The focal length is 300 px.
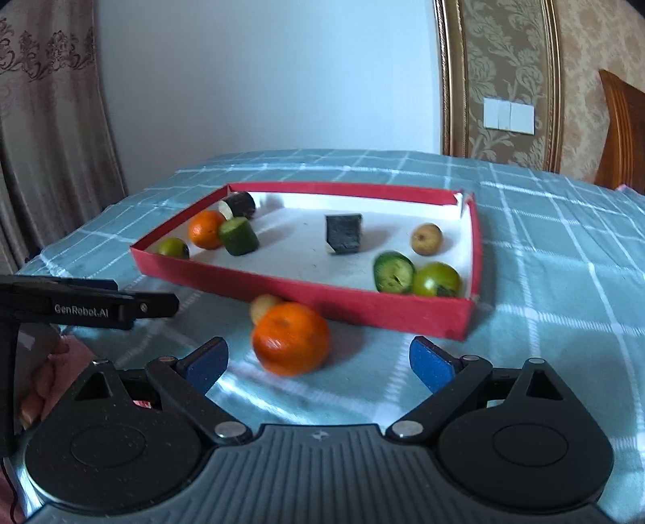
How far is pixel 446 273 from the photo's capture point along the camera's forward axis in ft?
0.62

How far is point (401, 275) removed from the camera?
0.21 metres

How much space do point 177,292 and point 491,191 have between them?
43.9cm

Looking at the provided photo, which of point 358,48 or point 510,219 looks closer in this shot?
point 510,219

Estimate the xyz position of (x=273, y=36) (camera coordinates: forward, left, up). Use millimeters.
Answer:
(723, 144, 718)

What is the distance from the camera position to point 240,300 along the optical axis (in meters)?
0.23

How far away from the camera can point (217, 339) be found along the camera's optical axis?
0.12 metres

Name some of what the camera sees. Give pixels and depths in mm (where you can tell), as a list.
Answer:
- blurred orange (290,338): 157 mm
- red tray (363,310): 188 mm
- small tan fruit (262,306)
- checked cloth (564,258): 238 mm

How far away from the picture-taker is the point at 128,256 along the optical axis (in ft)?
1.09

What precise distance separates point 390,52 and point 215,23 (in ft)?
1.90

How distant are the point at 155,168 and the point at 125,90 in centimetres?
36.7

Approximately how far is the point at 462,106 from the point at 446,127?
0.264 ft

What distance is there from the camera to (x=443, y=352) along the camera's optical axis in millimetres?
108

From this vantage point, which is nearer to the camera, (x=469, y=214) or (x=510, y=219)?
(x=469, y=214)

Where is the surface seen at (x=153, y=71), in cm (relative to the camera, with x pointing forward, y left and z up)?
(80.8, 61.1, 72.6)

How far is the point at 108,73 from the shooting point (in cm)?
80.0

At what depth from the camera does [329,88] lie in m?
0.80

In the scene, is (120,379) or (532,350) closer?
(120,379)
